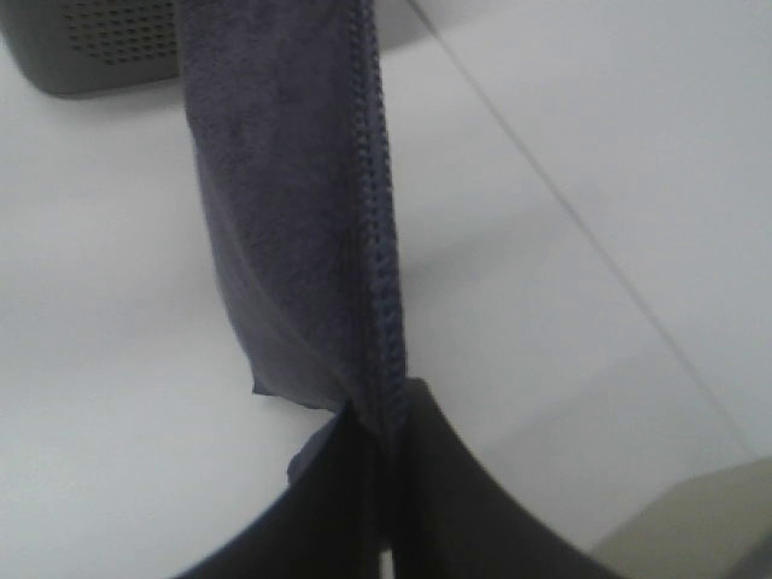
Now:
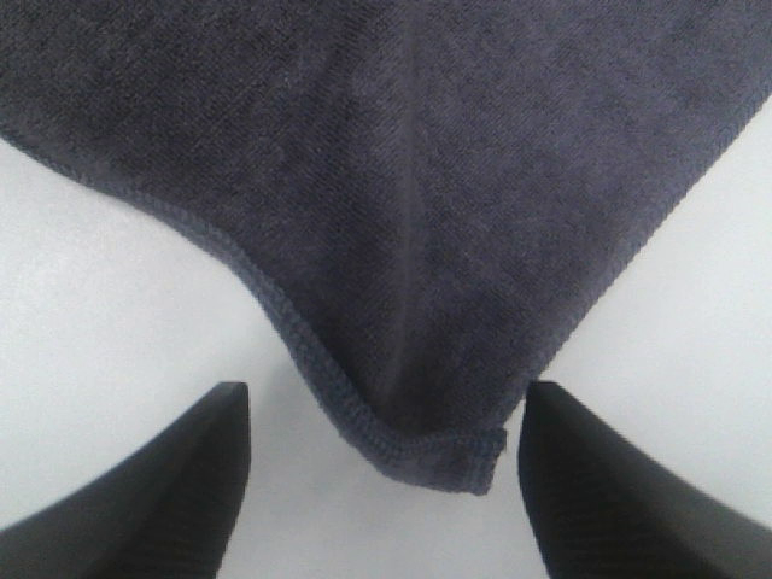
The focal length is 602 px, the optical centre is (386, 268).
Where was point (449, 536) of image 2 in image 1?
out of view
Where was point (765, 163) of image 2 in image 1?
out of view
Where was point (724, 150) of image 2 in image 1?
out of view
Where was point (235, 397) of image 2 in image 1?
on the gripper
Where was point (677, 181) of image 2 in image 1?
out of view
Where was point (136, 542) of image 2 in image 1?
on the gripper
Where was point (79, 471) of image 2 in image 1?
out of view
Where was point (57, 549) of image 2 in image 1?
on the gripper
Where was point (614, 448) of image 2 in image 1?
on the gripper
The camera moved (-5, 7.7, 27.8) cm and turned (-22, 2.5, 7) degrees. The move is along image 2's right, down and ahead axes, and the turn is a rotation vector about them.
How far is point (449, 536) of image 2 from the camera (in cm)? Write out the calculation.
In image 1: out of view, so can't triangulate
Depth ≈ 16.6 cm
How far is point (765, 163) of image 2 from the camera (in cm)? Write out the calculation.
In image 1: out of view, so can't triangulate
Depth ≈ 19.8 cm
